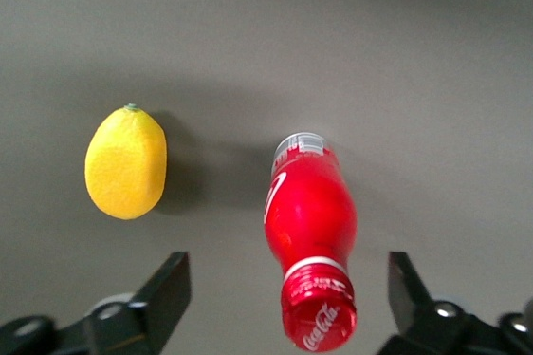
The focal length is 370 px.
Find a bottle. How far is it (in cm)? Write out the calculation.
Pixel: (310, 211)
Edges: (268, 242), (354, 242)
Size in pixels = 354 - 268 = 86 px
Real size ≈ 4.0 cm
Distance from the camera = focal length · real size / size in pixels = 370 · 4.0 / 86 = 17.2 cm
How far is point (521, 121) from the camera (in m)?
0.300
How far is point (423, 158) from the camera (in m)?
0.301
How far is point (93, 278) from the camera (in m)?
0.305
